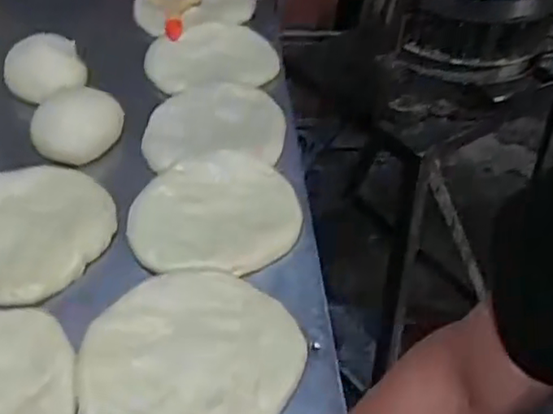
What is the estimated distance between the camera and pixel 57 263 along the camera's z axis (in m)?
0.681

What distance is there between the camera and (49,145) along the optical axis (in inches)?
32.88

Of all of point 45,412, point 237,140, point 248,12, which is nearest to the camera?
point 45,412

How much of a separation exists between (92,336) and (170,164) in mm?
270

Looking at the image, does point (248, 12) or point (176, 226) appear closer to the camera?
point (176, 226)

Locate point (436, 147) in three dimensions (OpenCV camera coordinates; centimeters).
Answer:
(28.4, -10.7, 117.8)

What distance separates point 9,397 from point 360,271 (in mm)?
1404

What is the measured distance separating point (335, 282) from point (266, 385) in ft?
4.127

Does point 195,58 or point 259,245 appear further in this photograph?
point 195,58

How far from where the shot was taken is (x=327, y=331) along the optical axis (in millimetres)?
655

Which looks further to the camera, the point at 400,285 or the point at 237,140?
the point at 400,285

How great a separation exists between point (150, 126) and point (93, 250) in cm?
21.8

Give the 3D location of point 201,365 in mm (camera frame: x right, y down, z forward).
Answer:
(-71, 149, 595)

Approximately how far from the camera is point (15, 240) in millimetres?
694

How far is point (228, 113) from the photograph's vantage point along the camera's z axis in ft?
3.082

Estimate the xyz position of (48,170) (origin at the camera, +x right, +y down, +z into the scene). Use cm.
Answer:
(-28.0, -4.5, 76.6)

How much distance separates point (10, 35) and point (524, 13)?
0.858 meters

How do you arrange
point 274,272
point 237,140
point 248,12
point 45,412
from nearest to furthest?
point 45,412, point 274,272, point 237,140, point 248,12

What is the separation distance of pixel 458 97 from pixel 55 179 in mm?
723

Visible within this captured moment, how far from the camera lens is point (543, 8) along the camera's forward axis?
115.5 centimetres

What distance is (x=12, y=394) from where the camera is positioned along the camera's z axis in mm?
546

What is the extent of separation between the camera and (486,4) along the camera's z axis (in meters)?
1.047

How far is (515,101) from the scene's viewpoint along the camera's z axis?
3.982ft
